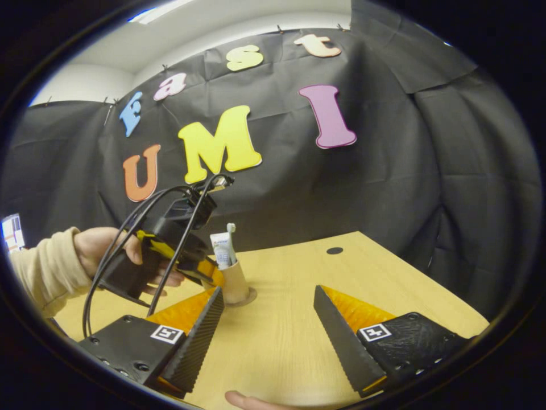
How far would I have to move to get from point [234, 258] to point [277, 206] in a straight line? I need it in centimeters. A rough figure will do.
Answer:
34 cm
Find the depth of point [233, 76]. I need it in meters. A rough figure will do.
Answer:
0.69 m
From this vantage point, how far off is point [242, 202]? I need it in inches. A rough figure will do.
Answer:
27 in
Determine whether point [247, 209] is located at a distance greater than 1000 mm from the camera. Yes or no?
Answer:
No
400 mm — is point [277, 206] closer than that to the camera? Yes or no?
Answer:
No
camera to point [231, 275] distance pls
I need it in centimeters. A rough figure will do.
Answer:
34 cm
